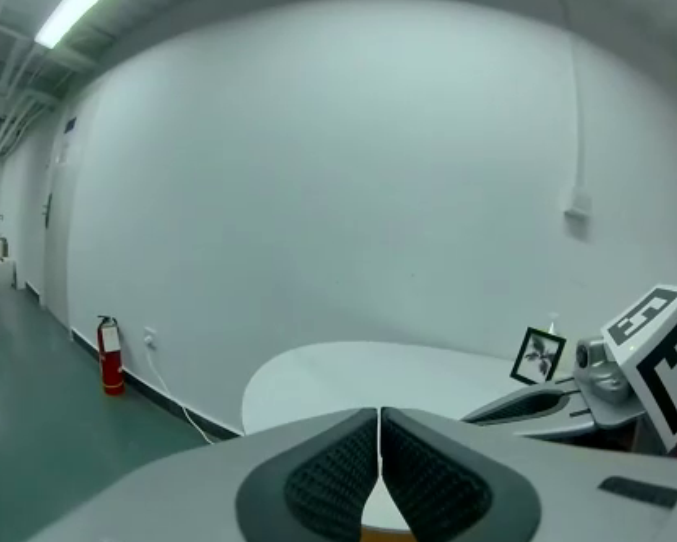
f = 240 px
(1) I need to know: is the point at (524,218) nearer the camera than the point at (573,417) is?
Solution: no
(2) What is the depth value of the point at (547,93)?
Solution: 24.4 inches
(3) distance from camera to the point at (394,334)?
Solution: 31.9 inches
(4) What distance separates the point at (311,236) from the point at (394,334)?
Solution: 17.7 inches
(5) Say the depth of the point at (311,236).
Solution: 34.7 inches
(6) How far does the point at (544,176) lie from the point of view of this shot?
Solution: 25.5 inches
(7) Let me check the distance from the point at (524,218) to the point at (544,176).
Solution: 7.0 inches
